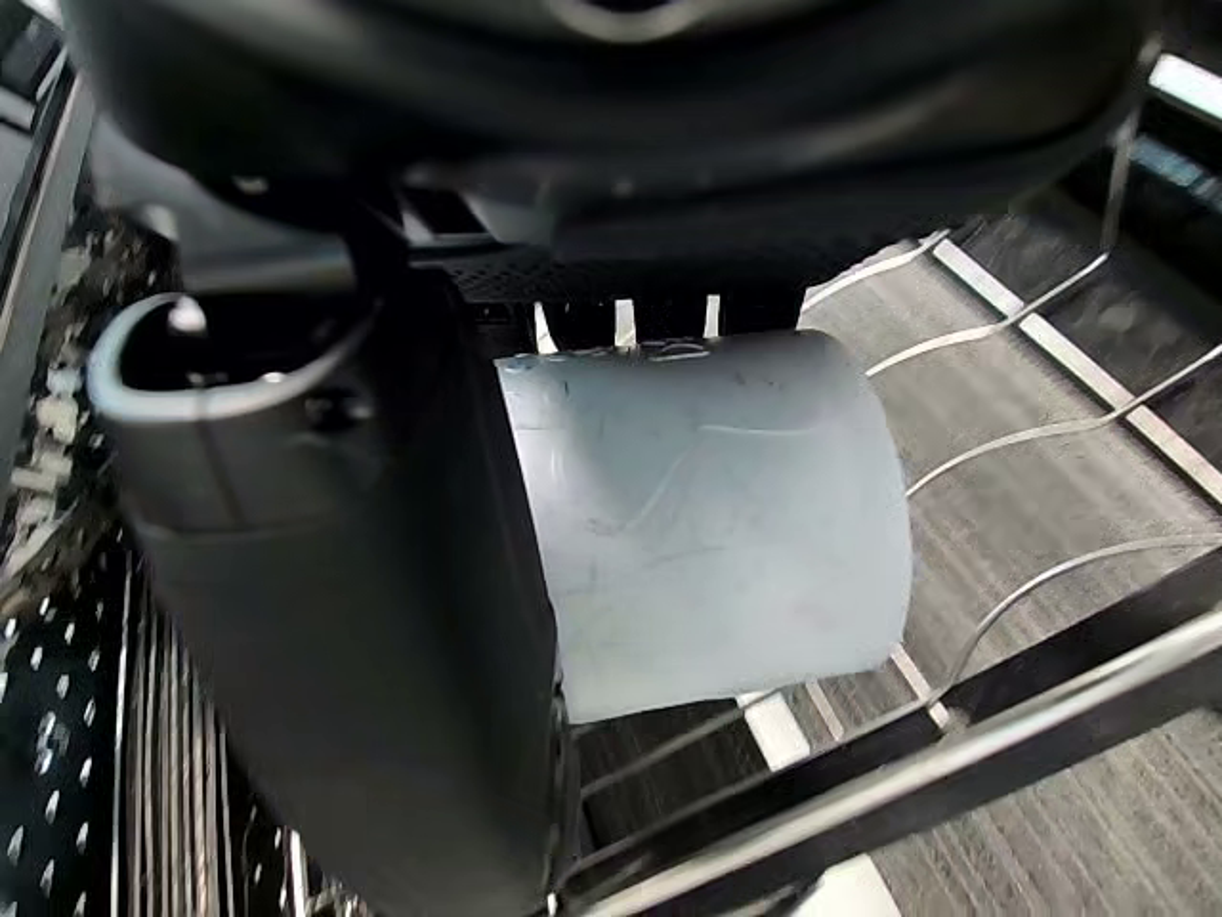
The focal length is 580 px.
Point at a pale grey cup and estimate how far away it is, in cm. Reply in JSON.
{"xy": [709, 516], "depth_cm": 8.7}
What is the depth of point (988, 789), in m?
0.131
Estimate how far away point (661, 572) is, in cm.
8.5
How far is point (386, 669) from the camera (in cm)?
5.1
